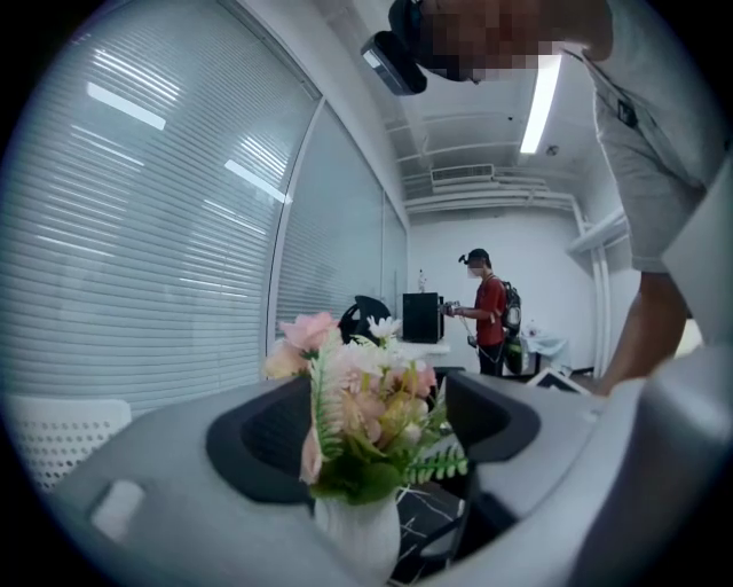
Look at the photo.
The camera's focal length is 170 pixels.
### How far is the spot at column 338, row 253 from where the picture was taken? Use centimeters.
Approximately 109.0 cm.

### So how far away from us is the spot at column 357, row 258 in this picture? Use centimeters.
Approximately 133.2 cm.

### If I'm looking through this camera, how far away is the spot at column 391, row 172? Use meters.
Approximately 2.118 m.

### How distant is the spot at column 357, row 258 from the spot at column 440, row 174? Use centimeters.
Approximately 244.0 cm.

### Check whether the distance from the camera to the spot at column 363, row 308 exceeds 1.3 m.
No.

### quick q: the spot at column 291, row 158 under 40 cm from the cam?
No.

